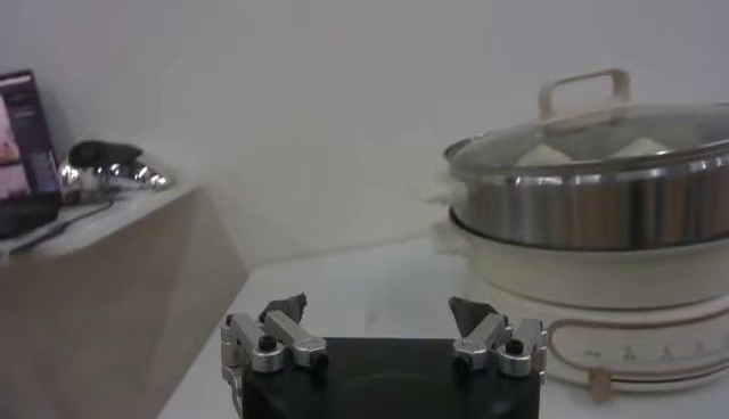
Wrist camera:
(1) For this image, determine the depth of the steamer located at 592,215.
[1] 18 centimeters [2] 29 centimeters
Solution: 2
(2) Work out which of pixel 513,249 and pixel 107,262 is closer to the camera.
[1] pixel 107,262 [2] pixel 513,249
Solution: 2
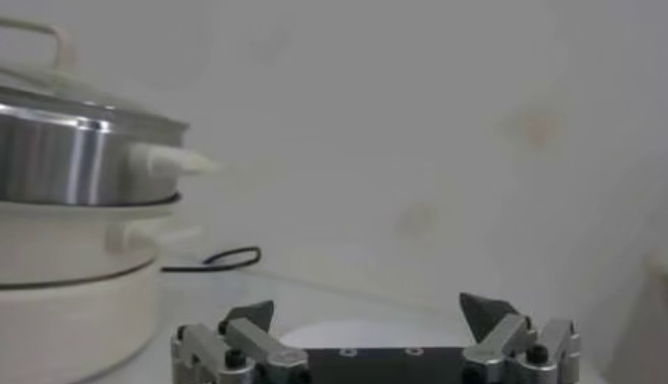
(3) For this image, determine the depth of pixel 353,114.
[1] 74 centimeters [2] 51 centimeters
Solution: 1
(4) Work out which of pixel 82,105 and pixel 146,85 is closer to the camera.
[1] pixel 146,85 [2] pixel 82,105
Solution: 2
